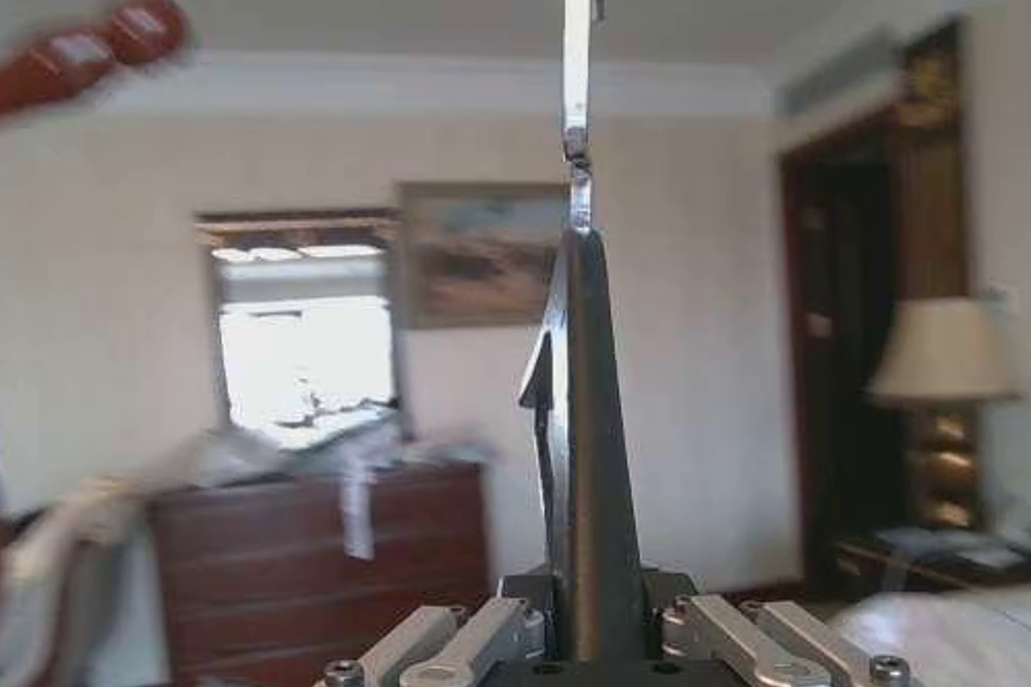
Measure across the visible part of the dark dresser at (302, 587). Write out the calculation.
Actual span ≈ 111.9 cm
Endpoints: (164, 601), (488, 569)
Span in the image = √((488 − 164)² + (601 − 569)²) = 326 px
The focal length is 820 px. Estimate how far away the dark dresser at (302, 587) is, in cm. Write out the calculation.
Distance from the camera = focal length × actual span ÷ span in the image = 820 × 111.9 ÷ 326 = 281.5 cm
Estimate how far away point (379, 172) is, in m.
3.393
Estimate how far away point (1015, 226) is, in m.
2.579
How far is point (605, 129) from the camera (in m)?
3.666
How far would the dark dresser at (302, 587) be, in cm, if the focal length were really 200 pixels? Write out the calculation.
Distance from the camera = focal length × actual span ÷ span in the image = 200 × 111.9 ÷ 326 = 68.7 cm
